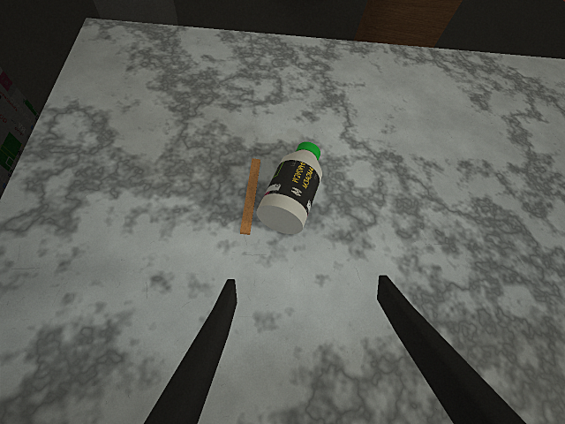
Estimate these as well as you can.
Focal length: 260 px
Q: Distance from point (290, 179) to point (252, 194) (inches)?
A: 2.4 in
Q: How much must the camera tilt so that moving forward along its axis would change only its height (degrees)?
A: 30°
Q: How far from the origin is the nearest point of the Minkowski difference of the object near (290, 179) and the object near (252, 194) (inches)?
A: 0.4 in
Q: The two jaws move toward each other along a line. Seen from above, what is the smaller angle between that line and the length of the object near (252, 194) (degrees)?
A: 85°
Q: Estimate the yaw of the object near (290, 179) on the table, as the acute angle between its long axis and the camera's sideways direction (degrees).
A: 70°
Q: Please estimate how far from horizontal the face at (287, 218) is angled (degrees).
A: 90°
